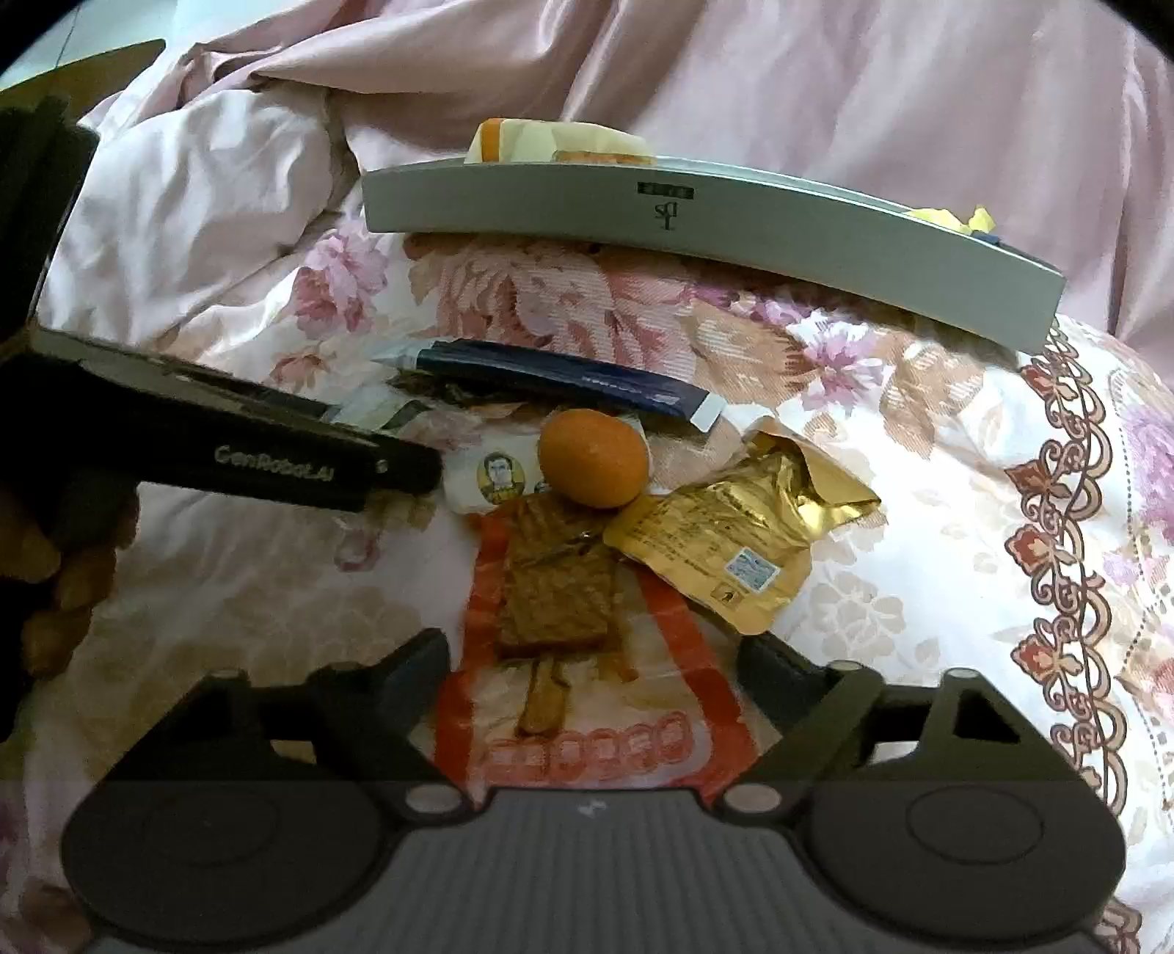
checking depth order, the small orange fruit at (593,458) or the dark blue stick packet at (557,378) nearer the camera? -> The small orange fruit.
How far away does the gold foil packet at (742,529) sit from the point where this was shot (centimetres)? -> 17.0 cm.
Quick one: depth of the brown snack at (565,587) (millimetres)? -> 162 mm.
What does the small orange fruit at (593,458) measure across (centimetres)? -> 3.8 cm.
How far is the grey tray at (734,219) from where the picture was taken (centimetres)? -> 18.2 cm.
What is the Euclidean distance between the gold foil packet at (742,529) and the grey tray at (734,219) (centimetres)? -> 11.8 cm.
